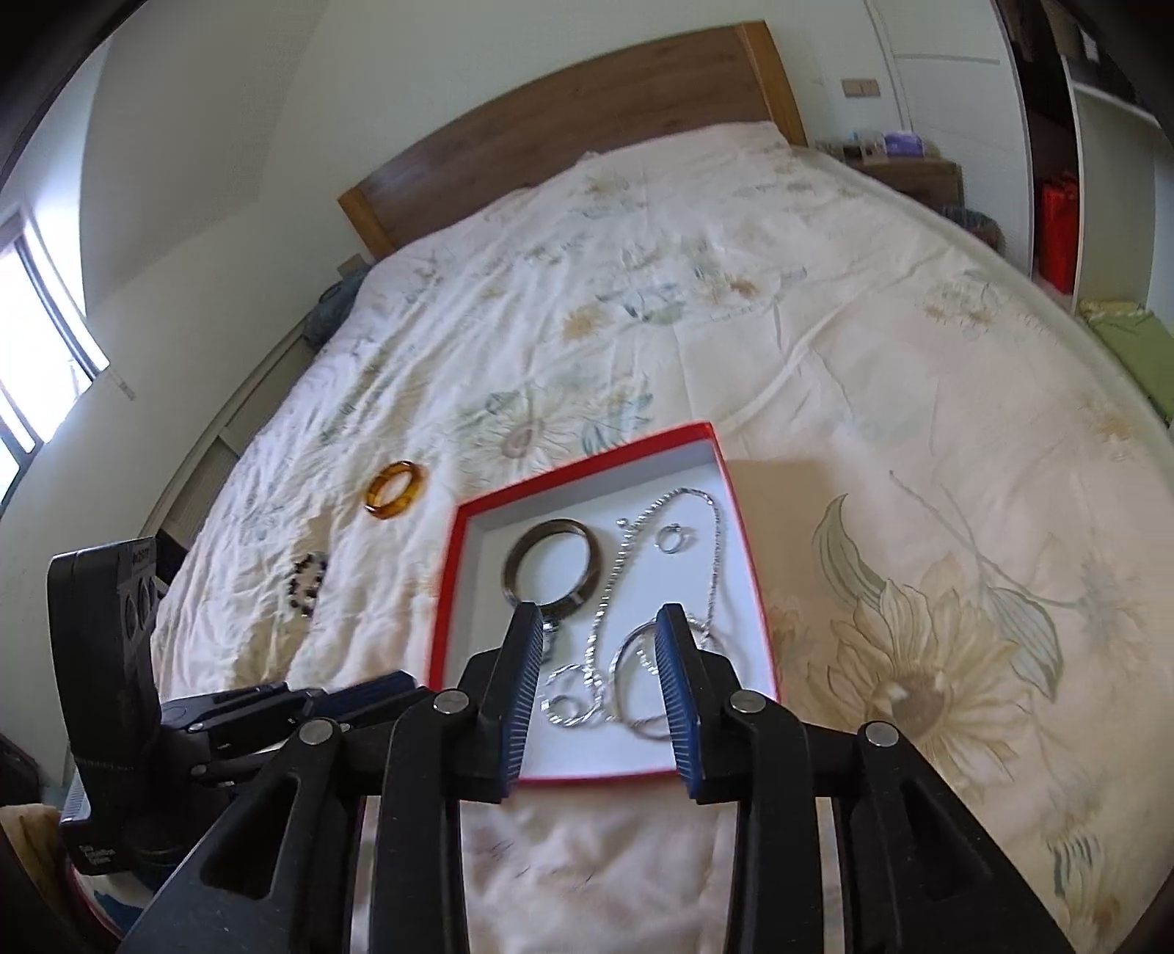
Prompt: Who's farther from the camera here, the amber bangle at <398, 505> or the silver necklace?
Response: That would be the amber bangle.

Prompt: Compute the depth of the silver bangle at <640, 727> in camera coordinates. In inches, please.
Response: Looks like 9 inches.

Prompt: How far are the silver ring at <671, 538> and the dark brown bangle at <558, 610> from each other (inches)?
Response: About 3 inches, straight-line.

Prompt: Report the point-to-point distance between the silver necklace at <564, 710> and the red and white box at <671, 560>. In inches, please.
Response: About 5 inches apart.

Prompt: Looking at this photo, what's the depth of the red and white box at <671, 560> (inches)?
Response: 11 inches, roughly.

